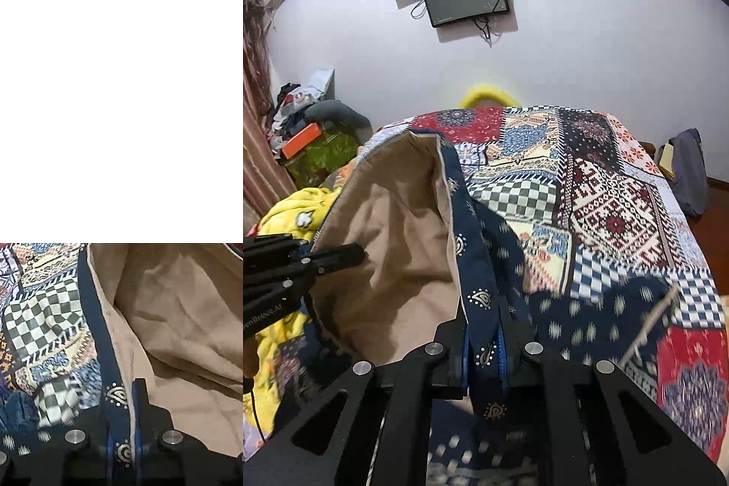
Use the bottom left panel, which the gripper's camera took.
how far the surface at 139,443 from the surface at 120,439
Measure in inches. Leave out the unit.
0.3
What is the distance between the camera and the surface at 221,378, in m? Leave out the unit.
0.177
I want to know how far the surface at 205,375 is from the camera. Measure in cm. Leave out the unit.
18.8
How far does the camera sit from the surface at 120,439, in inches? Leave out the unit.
3.2
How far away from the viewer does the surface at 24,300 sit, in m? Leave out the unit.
0.332
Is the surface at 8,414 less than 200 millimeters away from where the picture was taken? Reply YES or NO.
NO.
